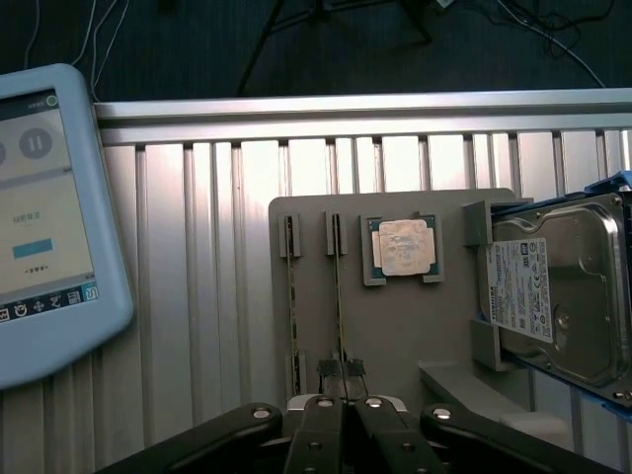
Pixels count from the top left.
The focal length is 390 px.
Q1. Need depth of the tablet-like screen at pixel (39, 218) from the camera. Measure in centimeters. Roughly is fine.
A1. approx. 29 cm

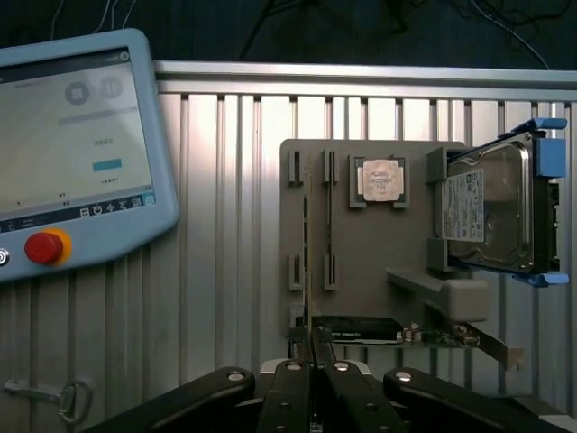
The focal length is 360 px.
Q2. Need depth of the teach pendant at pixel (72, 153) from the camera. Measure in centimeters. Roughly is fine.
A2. approx. 35 cm

